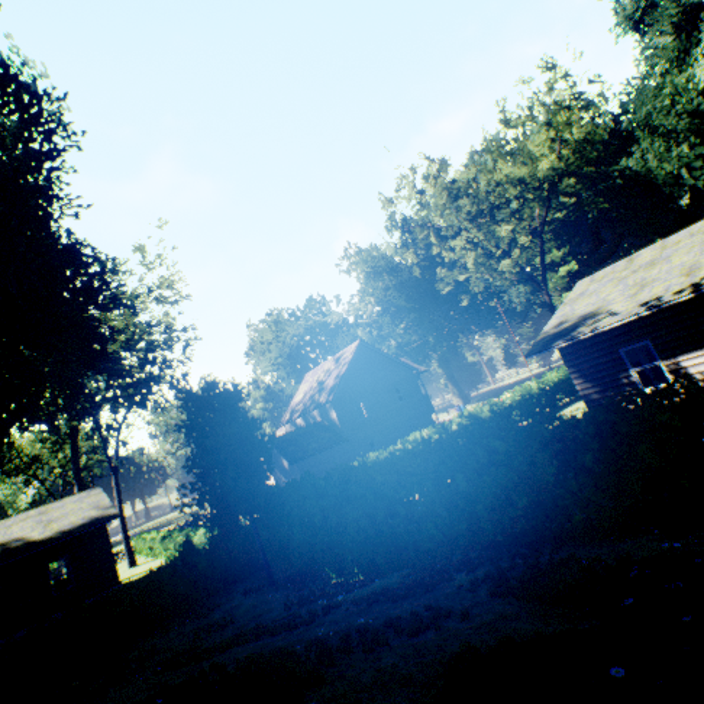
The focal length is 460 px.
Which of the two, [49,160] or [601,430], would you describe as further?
[49,160]

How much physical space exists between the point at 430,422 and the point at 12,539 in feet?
109

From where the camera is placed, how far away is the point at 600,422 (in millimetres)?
8456

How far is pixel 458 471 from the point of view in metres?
10.5

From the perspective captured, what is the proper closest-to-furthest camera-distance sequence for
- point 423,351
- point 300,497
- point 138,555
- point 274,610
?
1. point 274,610
2. point 300,497
3. point 138,555
4. point 423,351

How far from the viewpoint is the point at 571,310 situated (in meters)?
19.1

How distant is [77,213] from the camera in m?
13.7

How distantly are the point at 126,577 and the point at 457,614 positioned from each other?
127 ft

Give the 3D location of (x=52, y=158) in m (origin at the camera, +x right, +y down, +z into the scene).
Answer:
(-11.24, -7.27, 16.28)

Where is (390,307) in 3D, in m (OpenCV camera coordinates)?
(6.24, -7.56, 77.22)

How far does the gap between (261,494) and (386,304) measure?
2311 inches

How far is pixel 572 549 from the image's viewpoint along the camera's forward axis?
7.56m

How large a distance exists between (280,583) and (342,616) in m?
12.2

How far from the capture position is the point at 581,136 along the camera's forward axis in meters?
31.9

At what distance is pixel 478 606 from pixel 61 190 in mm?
19698

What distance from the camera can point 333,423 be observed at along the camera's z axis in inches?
1609

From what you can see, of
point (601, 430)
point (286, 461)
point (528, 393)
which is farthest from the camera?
point (286, 461)

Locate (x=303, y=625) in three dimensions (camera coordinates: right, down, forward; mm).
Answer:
(-779, 4218, 7567)

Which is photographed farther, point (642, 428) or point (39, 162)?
point (39, 162)

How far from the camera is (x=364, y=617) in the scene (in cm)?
655

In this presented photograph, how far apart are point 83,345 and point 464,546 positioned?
61.4ft

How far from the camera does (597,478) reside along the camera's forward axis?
319 inches

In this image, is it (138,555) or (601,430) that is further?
(138,555)
